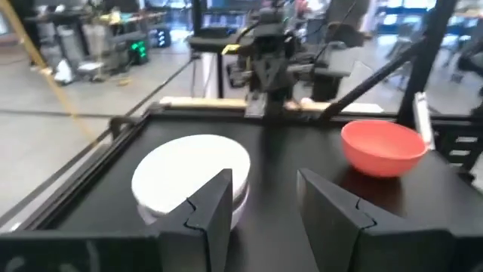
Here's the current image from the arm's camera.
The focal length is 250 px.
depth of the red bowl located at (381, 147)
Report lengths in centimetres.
52.3 cm.
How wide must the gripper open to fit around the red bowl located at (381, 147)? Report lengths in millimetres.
149 mm.
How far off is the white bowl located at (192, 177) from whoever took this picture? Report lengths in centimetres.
33.5 cm.
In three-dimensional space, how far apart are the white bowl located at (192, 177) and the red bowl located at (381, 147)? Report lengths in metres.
0.414 m.
